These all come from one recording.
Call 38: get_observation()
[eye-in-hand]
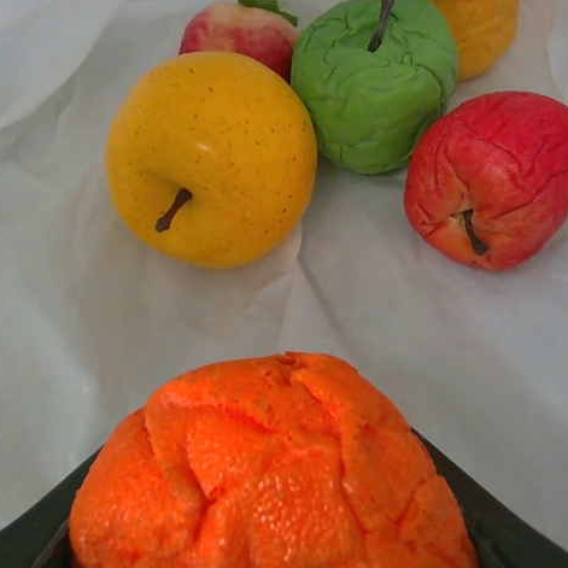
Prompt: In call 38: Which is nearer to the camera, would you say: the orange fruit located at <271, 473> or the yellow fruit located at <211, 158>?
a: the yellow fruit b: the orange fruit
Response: b

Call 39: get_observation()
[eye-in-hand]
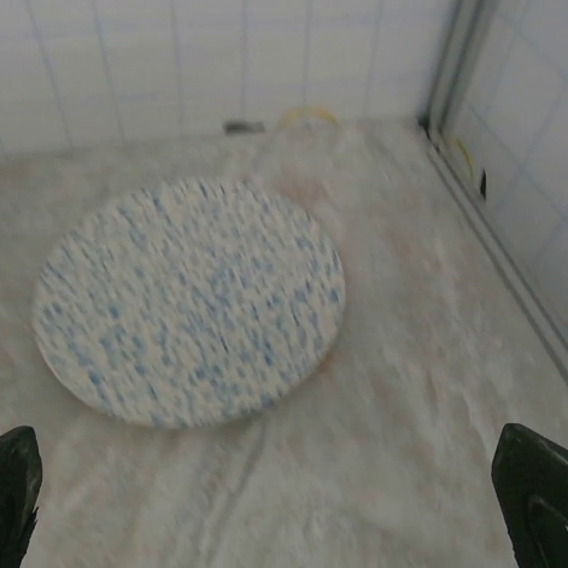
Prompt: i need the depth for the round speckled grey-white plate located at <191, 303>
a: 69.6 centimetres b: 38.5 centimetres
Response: b

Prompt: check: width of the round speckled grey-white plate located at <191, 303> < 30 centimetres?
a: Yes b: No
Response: a

